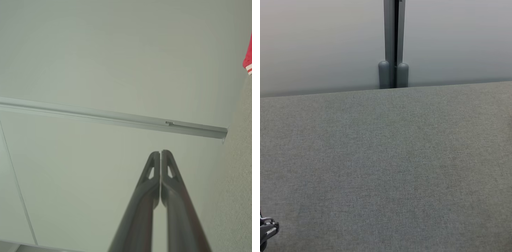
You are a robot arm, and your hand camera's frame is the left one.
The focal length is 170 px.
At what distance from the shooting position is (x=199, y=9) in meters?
0.545

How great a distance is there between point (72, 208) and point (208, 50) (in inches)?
40.36

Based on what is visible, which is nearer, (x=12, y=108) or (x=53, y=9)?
(x=53, y=9)

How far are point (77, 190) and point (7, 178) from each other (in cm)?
37.4

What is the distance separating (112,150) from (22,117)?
0.406 meters

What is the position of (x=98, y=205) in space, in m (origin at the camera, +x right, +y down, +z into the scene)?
(-0.150, 0.438, 0.958)

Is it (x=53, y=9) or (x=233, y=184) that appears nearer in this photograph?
(x=233, y=184)

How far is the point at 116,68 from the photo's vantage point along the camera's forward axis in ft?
2.232

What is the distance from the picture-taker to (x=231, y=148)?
356 mm

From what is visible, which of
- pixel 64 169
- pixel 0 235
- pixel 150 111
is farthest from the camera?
pixel 0 235

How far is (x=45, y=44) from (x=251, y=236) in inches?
32.58

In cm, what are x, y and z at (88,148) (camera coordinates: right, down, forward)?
(-16.9, 10.7, 83.3)

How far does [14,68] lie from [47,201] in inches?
27.21

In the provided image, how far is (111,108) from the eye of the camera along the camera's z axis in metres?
0.744

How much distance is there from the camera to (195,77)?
0.618 m

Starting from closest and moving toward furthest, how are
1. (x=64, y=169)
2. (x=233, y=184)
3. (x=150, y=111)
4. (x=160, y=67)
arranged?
(x=233, y=184) < (x=160, y=67) < (x=150, y=111) < (x=64, y=169)

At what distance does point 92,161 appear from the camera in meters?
0.856

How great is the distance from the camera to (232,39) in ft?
1.788

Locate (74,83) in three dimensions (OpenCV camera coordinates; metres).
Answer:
(-0.198, -0.165, 0.739)

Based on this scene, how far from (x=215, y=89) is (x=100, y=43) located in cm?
45.1

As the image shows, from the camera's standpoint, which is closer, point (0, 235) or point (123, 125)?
point (123, 125)

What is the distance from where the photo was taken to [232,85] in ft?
1.948

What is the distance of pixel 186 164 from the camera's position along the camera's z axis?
2.501 feet
